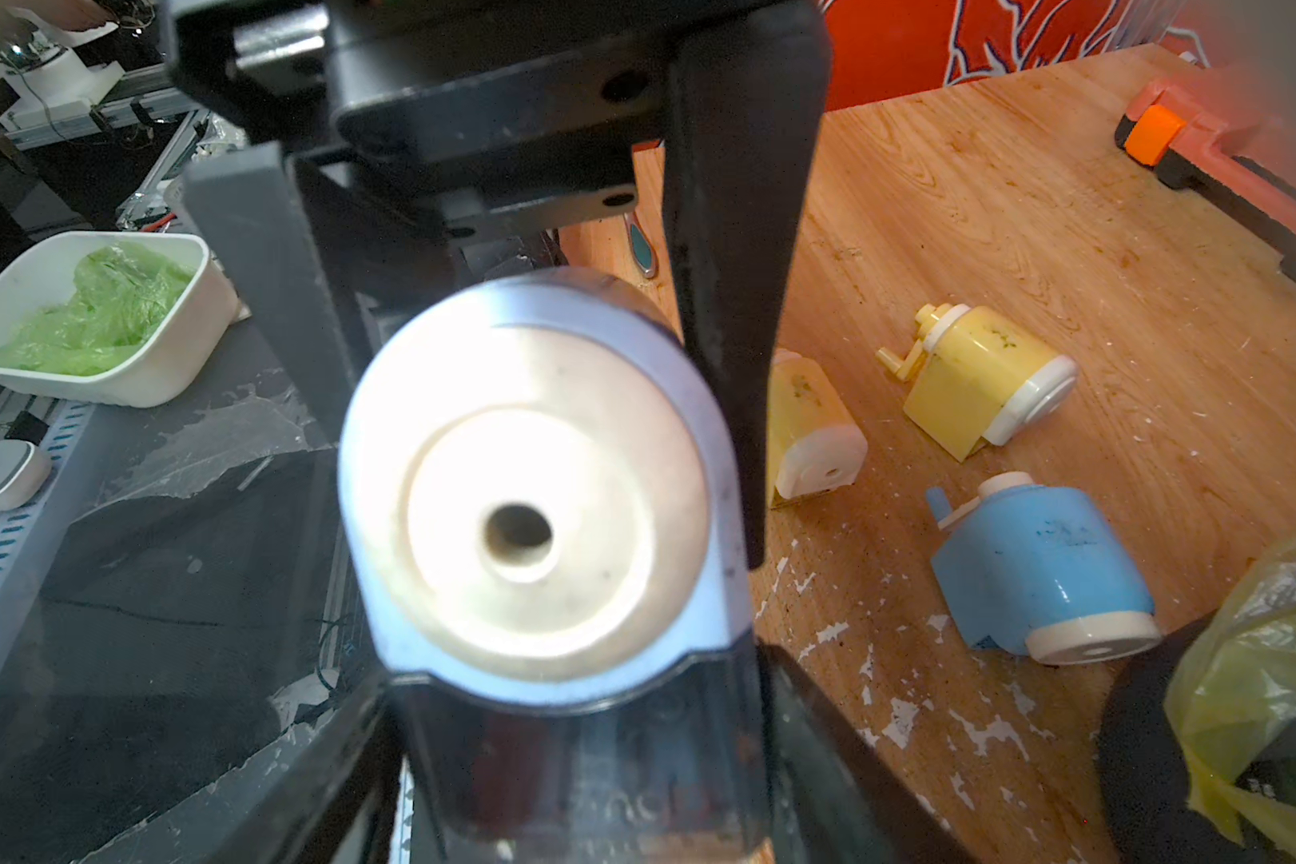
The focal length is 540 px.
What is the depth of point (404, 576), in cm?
6.8
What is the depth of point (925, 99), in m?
0.617
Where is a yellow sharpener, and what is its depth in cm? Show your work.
Pixel: (991, 379)
Opposite edges: (920, 426), (1019, 327)
Apparent span = √((1019 − 920)² + (426 − 327)²) = 140 px
Real span ≈ 8.5 cm
Depth = focal length × real span / apparent span = 540 × 8.5 / 140 = 32.8 cm
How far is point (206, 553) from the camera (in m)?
0.404
